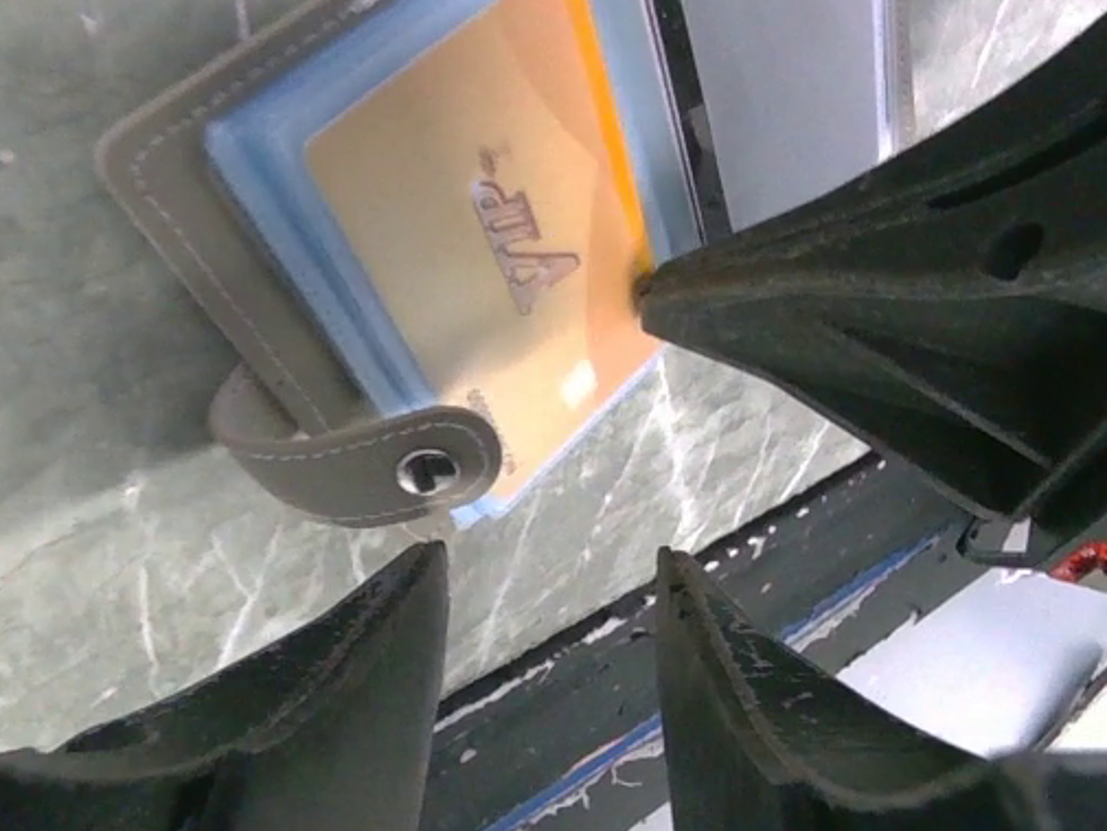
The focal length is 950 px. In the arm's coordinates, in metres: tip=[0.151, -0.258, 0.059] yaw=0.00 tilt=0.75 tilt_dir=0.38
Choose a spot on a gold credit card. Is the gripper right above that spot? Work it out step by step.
Gold credit card: pixel (470, 163)
Where the gripper would land: (384, 425)
Error right in the picture ≈ 0.014 m
Error up in the picture ≈ 0.052 m
Picture right, in the arm's axes = (cos(yaw), sin(yaw)) = (cos(0.00), sin(0.00)) = (1.000, 0.000)
Picture up, in the arm's axes = (-sin(yaw), cos(yaw)) = (0.000, 1.000)
Move = error right × picture right + error up × picture up = 0.014 × (1.000, 0.000) + 0.052 × (0.000, 1.000) = (0.014, 0.052) m
Goal = tip + move = (0.151, -0.258) + (0.014, 0.052) = (0.165, -0.206) m
Distance to move = √(0.014² + 0.052²) = 0.054 m
Lined up (within 0.02 m)? 0.054 ≥ 0.02, so no
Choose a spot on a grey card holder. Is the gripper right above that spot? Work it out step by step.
Grey card holder: pixel (367, 470)
Where the gripper would land: (384, 425)
Error right in the picture ≈ -0.017 m
Error up in the picture ≈ 0.015 m (measured in the arm's xy plane; from this camera angle, the point appears below the landing spot)
Picture right, in the arm's axes = (cos(yaw), sin(yaw)) = (cos(0.00), sin(0.00)) = (1.000, 0.000)
Picture up, in the arm's axes = (-sin(yaw), cos(yaw)) = (0.000, 1.000)
Move = error right × picture right + error up × picture up = -0.017 × (1.000, 0.000) + 0.015 × (0.000, 1.000) = (-0.017, 0.015) m
Goal = tip + move = (0.151, -0.258) + (-0.017, 0.015) = (0.134, -0.243) m
Distance to move = √((-0.017)² + 0.015²) = 0.023 m
Lined up (within 0.02 m)? 0.023 ≥ 0.02, so no
